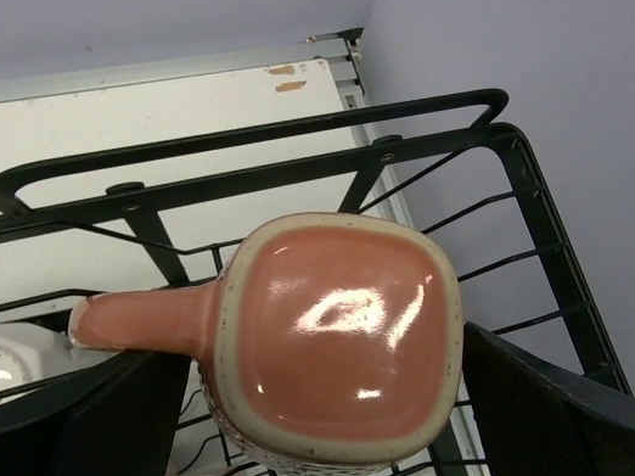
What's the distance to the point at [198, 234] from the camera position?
The camera is separated from the point at [198, 234] by 0.411 metres.

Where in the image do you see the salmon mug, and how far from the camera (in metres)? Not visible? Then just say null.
[340, 330], 0.098 metres

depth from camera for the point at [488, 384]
From where the picture was taken, the point at [488, 384] is about 0.116 metres away.

